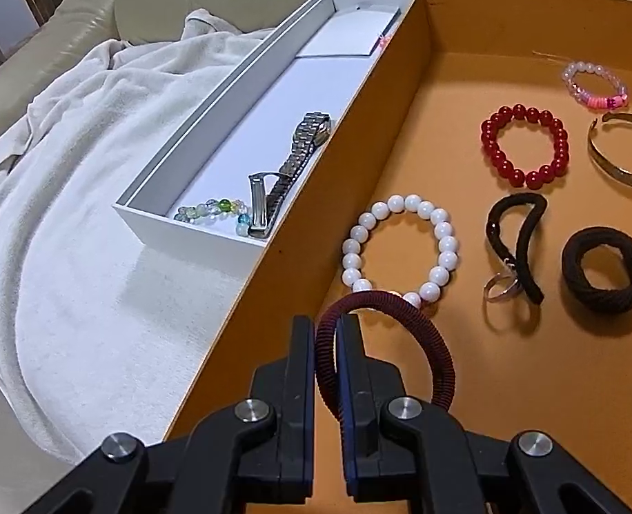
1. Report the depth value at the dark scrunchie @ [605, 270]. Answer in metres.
0.171 m
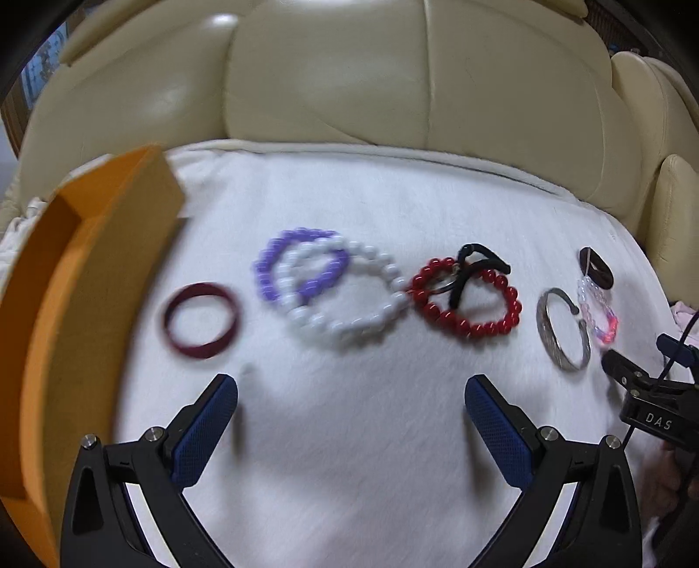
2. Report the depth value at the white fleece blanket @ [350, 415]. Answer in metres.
0.113 m
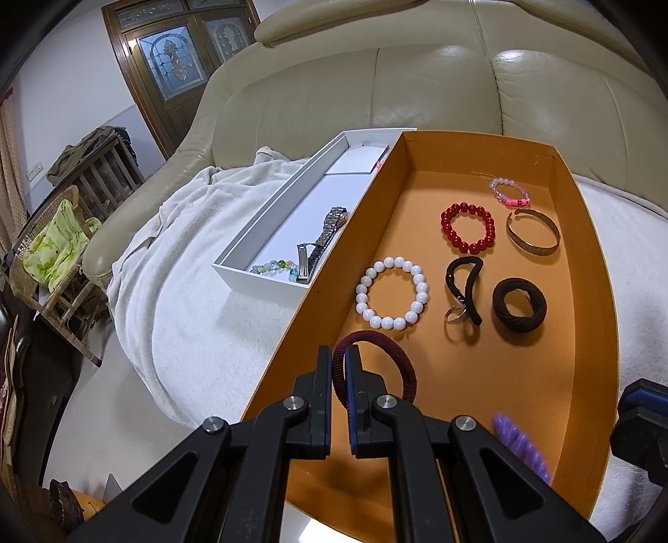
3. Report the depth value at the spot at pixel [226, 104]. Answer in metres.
0.566 m
